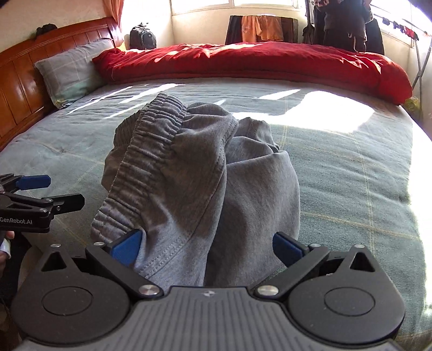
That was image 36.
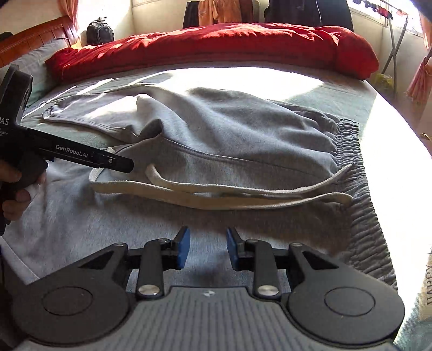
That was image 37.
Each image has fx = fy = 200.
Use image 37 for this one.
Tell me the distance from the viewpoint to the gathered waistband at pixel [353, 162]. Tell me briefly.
19.1 cm from the camera.

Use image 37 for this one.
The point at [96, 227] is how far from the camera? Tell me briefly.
About 19.0 cm from the camera.

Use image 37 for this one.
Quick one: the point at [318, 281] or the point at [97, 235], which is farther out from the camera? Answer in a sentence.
The point at [97, 235] sits farther back.

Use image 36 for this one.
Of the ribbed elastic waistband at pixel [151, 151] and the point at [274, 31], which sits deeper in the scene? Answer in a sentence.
I think the point at [274, 31].

